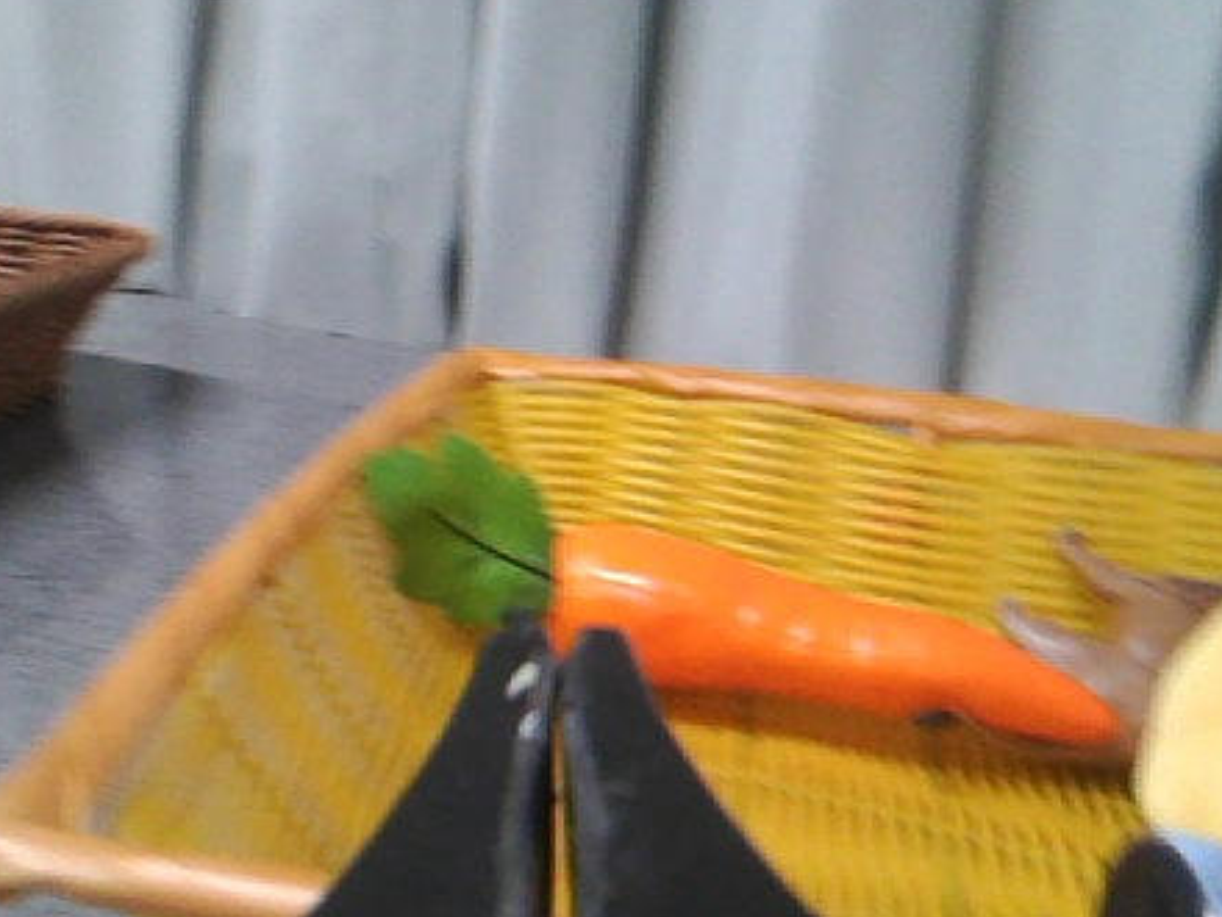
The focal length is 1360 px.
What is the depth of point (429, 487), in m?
0.354
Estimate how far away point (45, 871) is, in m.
0.190
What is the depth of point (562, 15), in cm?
62.9
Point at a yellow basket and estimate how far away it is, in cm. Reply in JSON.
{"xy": [198, 798], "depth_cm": 23.8}
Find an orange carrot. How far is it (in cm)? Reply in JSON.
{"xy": [712, 621], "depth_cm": 34.3}
